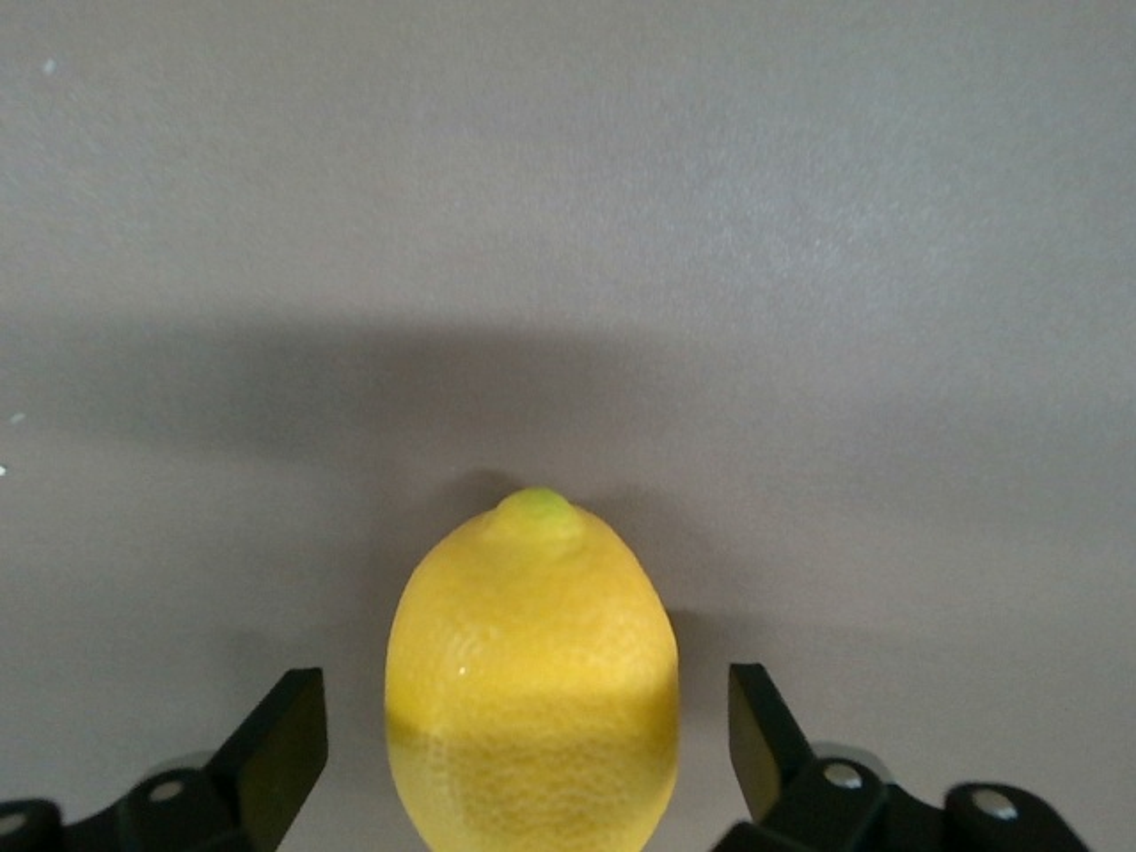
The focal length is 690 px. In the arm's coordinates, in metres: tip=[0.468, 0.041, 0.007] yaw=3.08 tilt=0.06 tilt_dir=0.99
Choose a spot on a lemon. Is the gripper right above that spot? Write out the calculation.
Lemon: pixel (535, 682)
Going straight down, the gripper lands at: (527, 678)
Offset right in the picture ≈ 0.005 m
Offset up in the picture ≈ 0.019 m
Picture right, in the arm's axes = (cos(yaw), sin(yaw)) = (cos(3.08), sin(3.08)) = (-0.998, 0.062)
Picture up, in the arm's axes = (-sin(yaw), cos(yaw)) = (-0.062, -0.998)
Move = offset right × picture right + offset up × picture up = 0.005 × (-0.998, 0.062) + 0.019 × (-0.062, -0.998) = (-0.006, -0.019) m
Goal = tip + move = (0.468, 0.041) + (-0.006, -0.019) = (0.462, 0.022) m
Distance to move = √((-0.006)² + (-0.019)²) = 0.01992 m
Lined up (within 0.02 m)? 0.01992 < 0.02, so yes
